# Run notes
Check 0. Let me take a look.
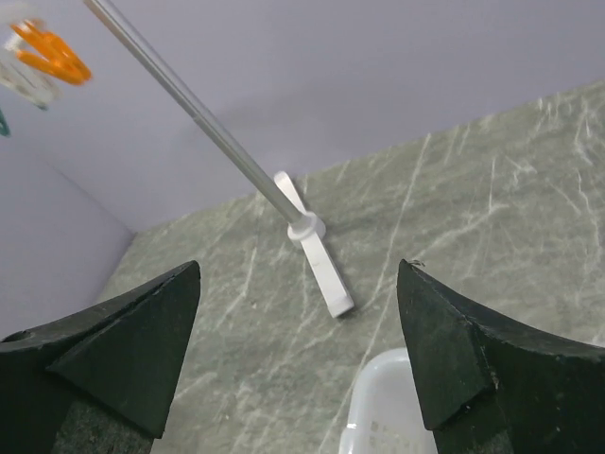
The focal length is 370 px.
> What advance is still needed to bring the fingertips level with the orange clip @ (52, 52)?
Close to 12.6 in.
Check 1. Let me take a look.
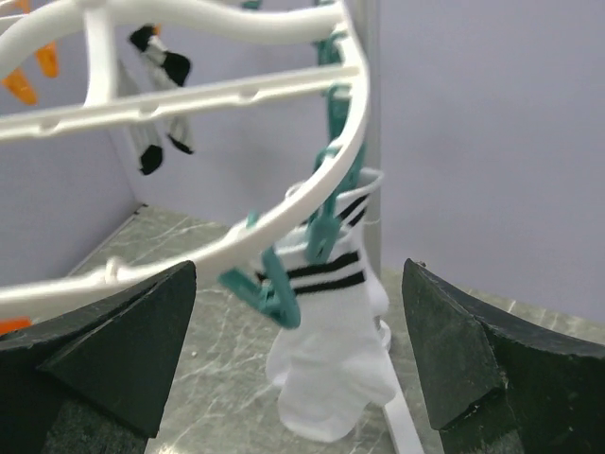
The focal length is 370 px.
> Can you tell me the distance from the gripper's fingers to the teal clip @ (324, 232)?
The fingertips are 3.3 in from the teal clip @ (324, 232).
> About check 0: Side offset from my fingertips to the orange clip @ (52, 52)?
Estimate: 11.0 in to the left.
